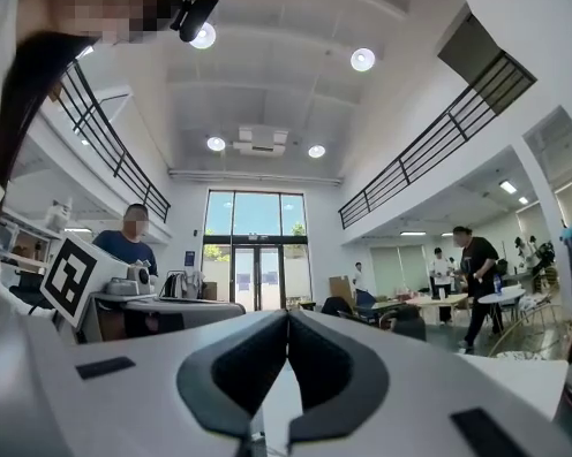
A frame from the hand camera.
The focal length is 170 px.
**Question:** Pick the nearer of the spot at pixel (x=279, y=147) and the spot at pixel (x=128, y=183).
**Answer:** The spot at pixel (x=128, y=183).

**Question:** What's the camera's distance to the spot at pixel (x=306, y=107)? Roughly is fine.
**Answer:** 4.2 m.

**Question:** What's the distance to the spot at pixel (x=138, y=202) from the camera position? Roughly is fine.
**Answer:** 3.3 m.

**Question:** Which would the camera see as farther away: the spot at pixel (x=211, y=84) or the spot at pixel (x=221, y=200)?
**Answer:** The spot at pixel (x=221, y=200).

**Question:** How far into the scene is the spot at pixel (x=245, y=179), counting from the camera? Roughly is fine.
**Answer:** 5.6 m.

**Question:** What is the Euclidean distance between the spot at pixel (x=245, y=179) and the spot at pixel (x=211, y=84)? Roughly is fine.
**Answer:** 3.0 m.

**Question:** Could you work out the distance between the spot at pixel (x=279, y=147) and the spot at pixel (x=128, y=183)? Roughly is fine.
**Answer:** 4.0 m.

